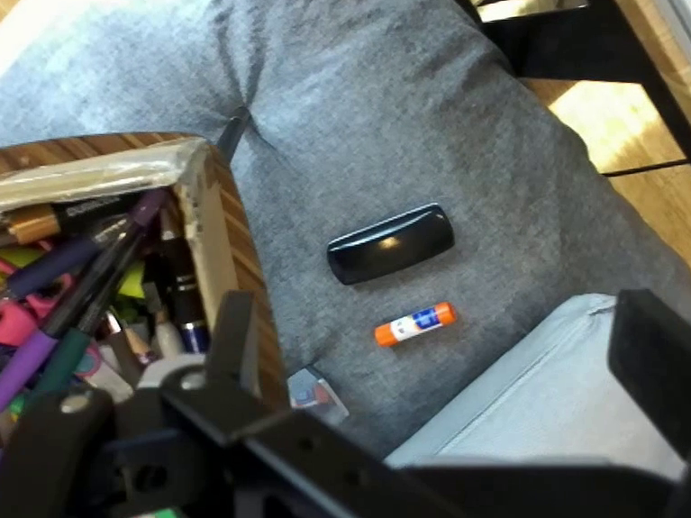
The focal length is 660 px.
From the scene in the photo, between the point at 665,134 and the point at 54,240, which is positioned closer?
the point at 54,240

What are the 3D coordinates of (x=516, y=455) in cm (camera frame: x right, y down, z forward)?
(19.3, 22.3, 76.8)

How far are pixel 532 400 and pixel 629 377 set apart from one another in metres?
0.651

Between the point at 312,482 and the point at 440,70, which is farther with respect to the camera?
the point at 440,70

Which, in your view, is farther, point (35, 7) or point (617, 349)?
point (35, 7)

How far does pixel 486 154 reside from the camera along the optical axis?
2.786ft

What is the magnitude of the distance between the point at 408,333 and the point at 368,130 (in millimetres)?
262

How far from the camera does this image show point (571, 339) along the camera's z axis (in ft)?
2.567

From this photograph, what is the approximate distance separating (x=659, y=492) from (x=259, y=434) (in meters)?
0.055

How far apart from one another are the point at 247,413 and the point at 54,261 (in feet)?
0.624

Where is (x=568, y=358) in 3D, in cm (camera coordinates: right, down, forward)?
(25.3, 11.4, 77.5)

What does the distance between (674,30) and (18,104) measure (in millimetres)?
683

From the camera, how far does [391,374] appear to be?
889mm

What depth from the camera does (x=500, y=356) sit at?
34.89 inches

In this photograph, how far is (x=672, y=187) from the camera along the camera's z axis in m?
1.451

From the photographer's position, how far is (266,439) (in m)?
0.091

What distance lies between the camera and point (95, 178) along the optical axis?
0.720 feet

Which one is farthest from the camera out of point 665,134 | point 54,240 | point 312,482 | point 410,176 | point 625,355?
point 665,134

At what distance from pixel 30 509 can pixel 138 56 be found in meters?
0.740

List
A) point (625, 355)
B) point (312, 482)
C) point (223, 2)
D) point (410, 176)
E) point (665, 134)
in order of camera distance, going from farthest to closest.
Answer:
point (665, 134) > point (410, 176) > point (223, 2) > point (625, 355) > point (312, 482)

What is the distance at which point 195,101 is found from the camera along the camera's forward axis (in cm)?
77.5

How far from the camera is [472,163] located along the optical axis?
32.95 inches

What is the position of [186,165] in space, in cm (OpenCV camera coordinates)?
(-5.5, -3.2, 22.4)
